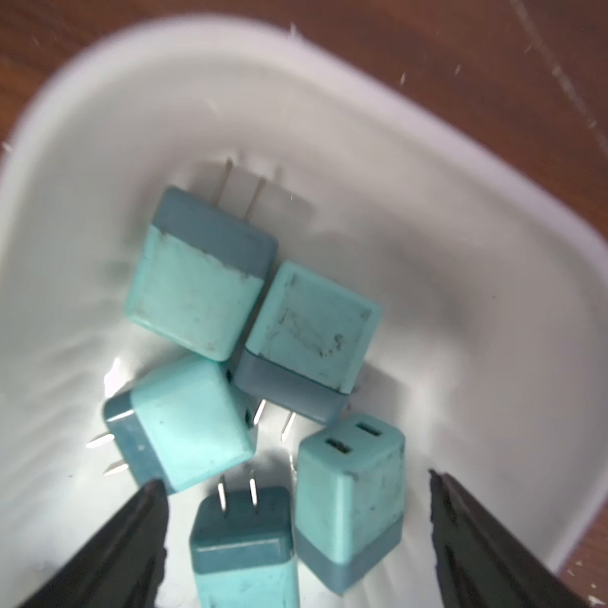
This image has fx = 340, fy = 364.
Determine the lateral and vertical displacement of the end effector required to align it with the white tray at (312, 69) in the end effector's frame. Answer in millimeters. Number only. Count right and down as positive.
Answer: [2, -97]
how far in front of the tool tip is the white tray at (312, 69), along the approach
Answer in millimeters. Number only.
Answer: 22
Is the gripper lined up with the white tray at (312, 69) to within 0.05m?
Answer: no
